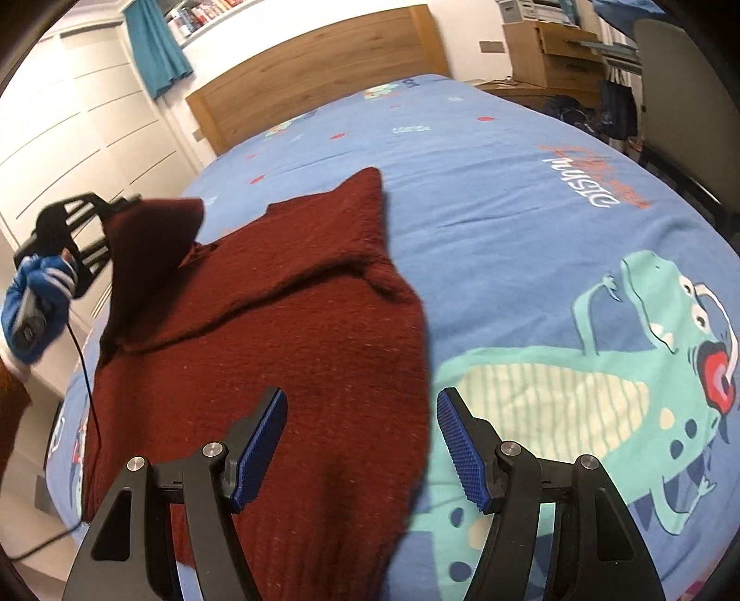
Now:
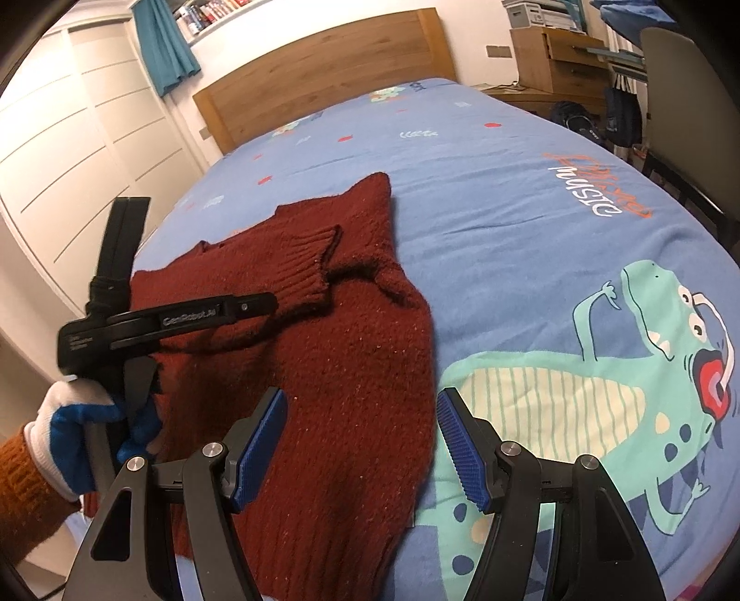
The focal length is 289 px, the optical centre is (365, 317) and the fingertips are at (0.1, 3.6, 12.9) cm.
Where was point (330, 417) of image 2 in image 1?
[321, 419]
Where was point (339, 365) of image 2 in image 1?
[329, 364]
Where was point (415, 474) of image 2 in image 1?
[408, 477]
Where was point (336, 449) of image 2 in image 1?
[326, 451]
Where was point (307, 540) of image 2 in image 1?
[298, 545]
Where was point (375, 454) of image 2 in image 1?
[367, 457]
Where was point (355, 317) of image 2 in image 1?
[345, 314]
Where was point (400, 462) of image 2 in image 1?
[392, 465]
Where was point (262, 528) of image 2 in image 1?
[254, 532]
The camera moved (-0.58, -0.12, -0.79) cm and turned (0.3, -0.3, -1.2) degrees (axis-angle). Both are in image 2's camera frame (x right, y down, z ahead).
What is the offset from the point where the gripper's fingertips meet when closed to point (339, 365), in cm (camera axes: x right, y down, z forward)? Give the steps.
In image 1: (329, 364)
Lens distortion: small
Corrected for the turn = (329, 364) rotated by (-0.3, 0.3, 1.2) degrees = (330, 365)
Parallax in x = 330 - 339 = -9 px, too small to triangulate
Estimated depth ~ 20.2 cm
Right of the camera = (x - centre x) * depth / focal length = (339 - 365) * 20.2 / 289 = -1.8 cm
Down from the camera = (y - centre y) * depth / focal length = (365 - 317) * 20.2 / 289 = 3.4 cm
From the fingertips = (right, down, depth) - fingertips = (-1.8, 3.4, 20.2) - (0.1, 3.6, 12.9) = (-1.9, -0.2, 7.3) cm
Between the fingers? no
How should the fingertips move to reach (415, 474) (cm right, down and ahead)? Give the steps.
In image 1: (408, 477)
Lens distortion: too large to triangulate
Estimated depth ~ 14.1 cm
Right of the camera ~ 2.7 cm
Down from the camera ~ 8.7 cm
From the fingertips = (right, down, depth) - fingertips = (2.7, 8.7, 14.1) - (0.1, 3.6, 12.9) = (2.6, 5.1, 1.2) cm
Between the fingers? no
